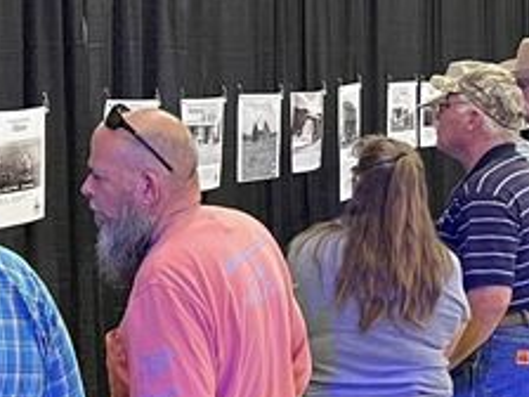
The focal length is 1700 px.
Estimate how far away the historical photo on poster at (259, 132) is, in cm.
495.7
